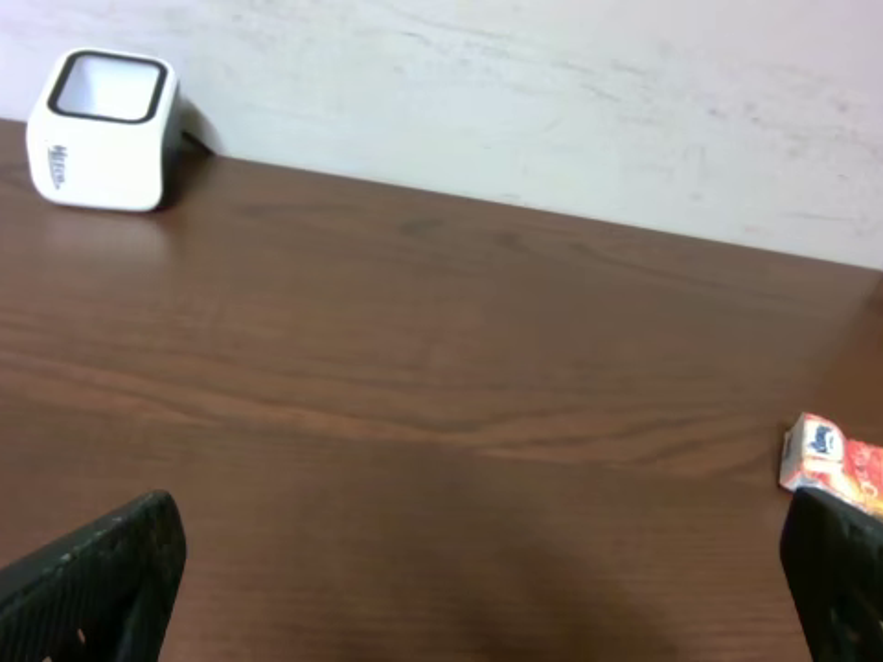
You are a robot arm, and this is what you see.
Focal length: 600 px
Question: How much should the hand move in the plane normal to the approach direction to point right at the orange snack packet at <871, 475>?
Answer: 0.23 metres right, then 0.15 metres down

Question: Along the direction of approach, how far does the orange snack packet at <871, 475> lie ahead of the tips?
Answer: roughly 0.21 metres

